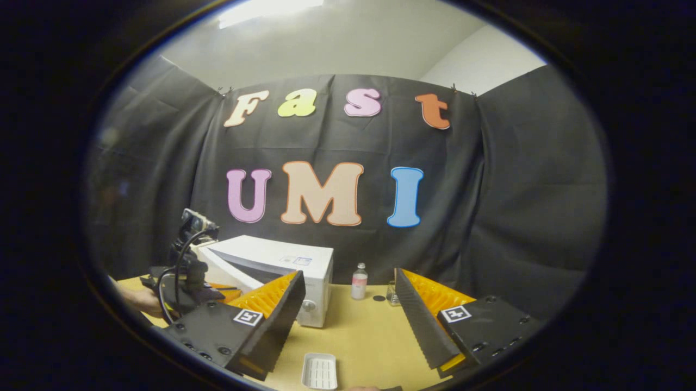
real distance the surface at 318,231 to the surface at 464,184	74.4 cm.
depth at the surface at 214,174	77.2 cm.
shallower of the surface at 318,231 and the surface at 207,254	The surface at 207,254.
